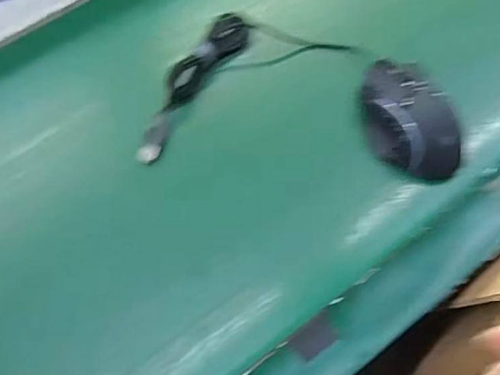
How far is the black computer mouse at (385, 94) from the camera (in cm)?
41.9
